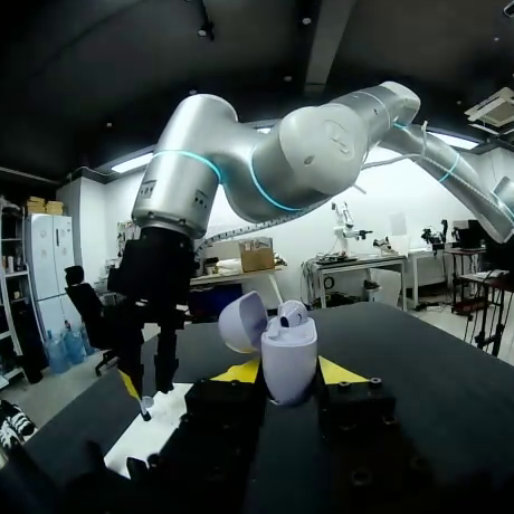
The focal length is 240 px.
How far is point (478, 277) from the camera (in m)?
0.78
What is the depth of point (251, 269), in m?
2.48
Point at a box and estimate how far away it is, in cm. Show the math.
Location: (256, 250)
Opposite edges: (240, 256), (272, 252)
Apparent size = sqrt((272 - 240)**2 + (256 - 252)**2) = 32 px
Actual size ~ 34.3 cm
Depth = focal length * actual size / apparent size = 240 * 34.3 / 32 = 257.2 cm
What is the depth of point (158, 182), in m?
0.20
